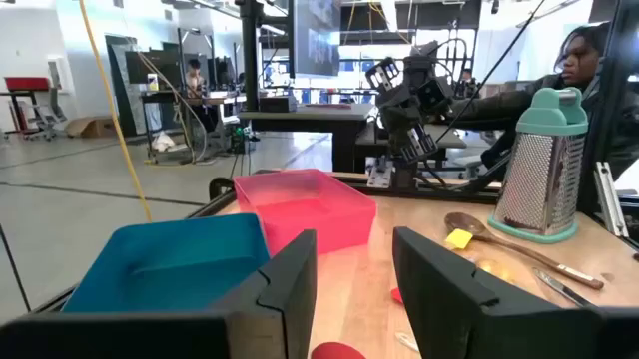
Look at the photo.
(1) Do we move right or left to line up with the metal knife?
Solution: right
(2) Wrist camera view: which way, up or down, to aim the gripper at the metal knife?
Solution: down
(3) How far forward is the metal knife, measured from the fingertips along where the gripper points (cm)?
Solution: approximately 23.1 centimetres
